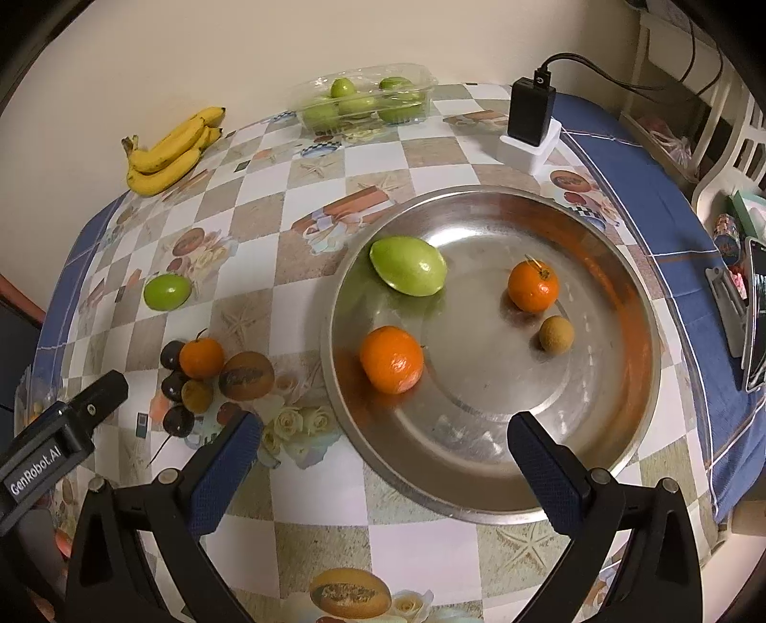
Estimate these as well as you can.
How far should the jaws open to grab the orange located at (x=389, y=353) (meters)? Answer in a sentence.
The orange located at (x=389, y=353) measures 0.034 meters across.

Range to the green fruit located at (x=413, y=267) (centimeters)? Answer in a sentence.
In camera coordinates, the green fruit located at (x=413, y=267) has a depth of 18.5 centimeters.

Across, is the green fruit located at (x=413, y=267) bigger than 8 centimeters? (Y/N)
N

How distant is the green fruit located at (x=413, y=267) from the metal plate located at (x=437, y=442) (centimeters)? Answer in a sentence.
Measured point to point, the metal plate located at (x=437, y=442) and the green fruit located at (x=413, y=267) are 11.2 centimeters apart.

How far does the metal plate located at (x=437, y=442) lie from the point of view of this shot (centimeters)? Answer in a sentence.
Along the camera's viewing axis, the metal plate located at (x=437, y=442) is 17.1 centimeters out.

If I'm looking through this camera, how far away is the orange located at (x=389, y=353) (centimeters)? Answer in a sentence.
The range from the camera to the orange located at (x=389, y=353) is 16.2 centimeters.

